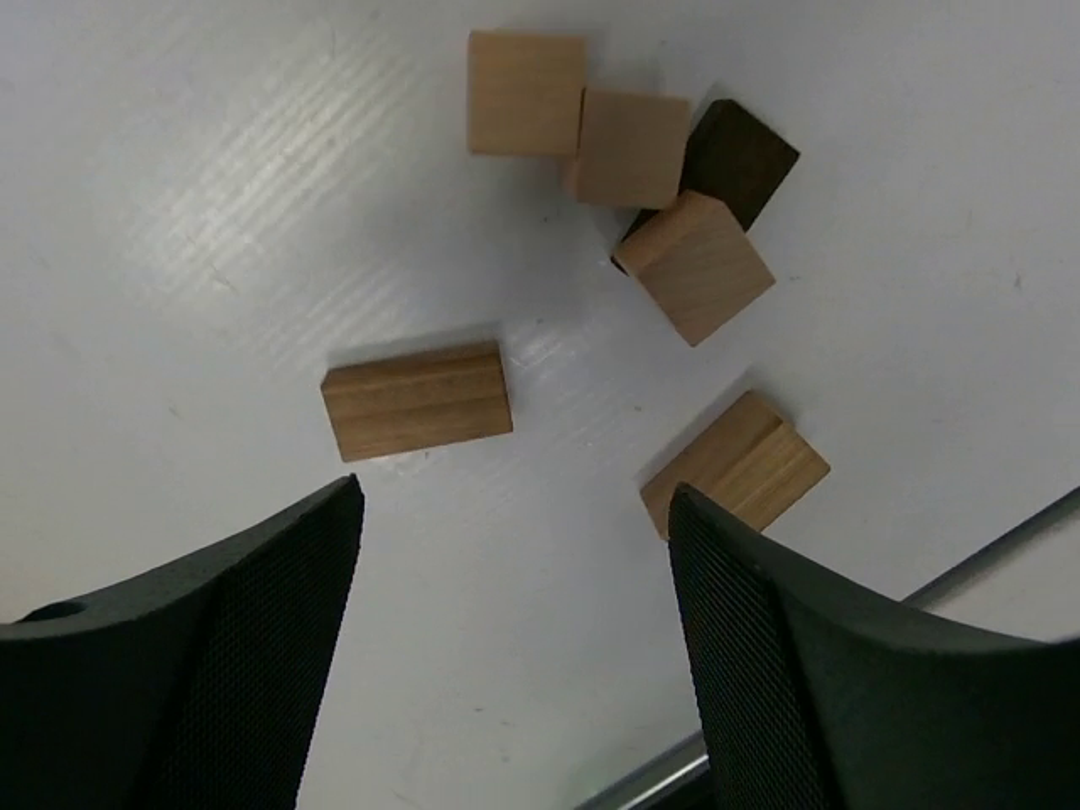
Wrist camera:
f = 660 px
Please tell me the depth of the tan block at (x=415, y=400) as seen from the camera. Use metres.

The estimated depth of the tan block at (x=415, y=400) from the camera is 0.220m.

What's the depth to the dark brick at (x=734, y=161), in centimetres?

The dark brick at (x=734, y=161) lies at roughly 19.7cm from the camera.

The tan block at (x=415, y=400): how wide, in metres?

Edge to edge, the tan block at (x=415, y=400) spans 0.034m.

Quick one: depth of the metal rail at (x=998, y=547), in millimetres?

The camera is separated from the metal rail at (x=998, y=547) by 296mm.

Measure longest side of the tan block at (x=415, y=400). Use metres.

The physical length of the tan block at (x=415, y=400) comes to roughly 0.060m.

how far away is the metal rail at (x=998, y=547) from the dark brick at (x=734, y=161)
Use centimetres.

The dark brick at (x=734, y=161) and the metal rail at (x=998, y=547) sit about 22.6cm from each other.

